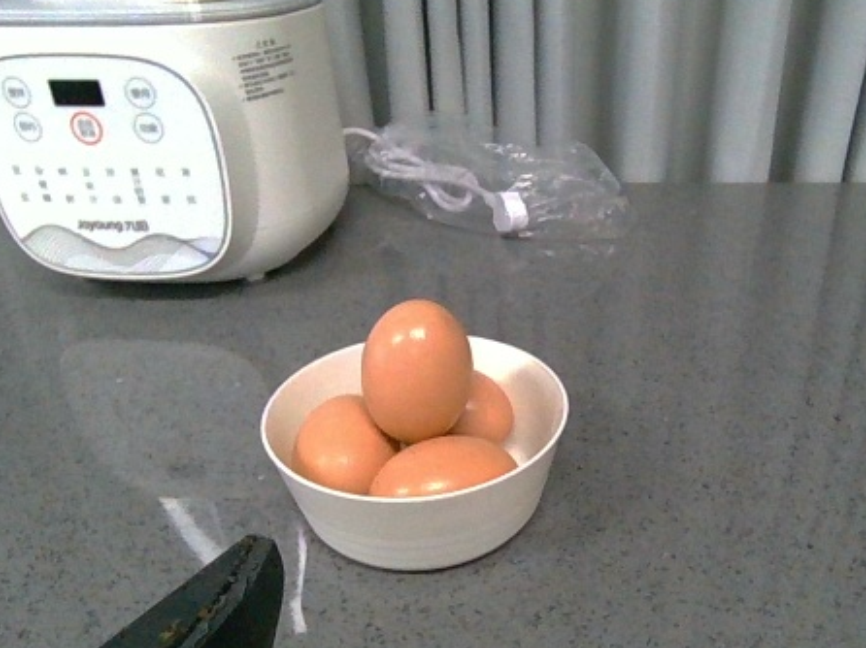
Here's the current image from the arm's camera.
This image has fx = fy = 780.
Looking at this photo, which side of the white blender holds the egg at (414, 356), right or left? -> right
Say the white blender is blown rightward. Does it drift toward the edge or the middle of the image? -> the middle
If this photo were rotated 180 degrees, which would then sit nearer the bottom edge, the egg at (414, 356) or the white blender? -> the white blender
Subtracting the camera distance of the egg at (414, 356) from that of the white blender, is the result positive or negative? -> positive
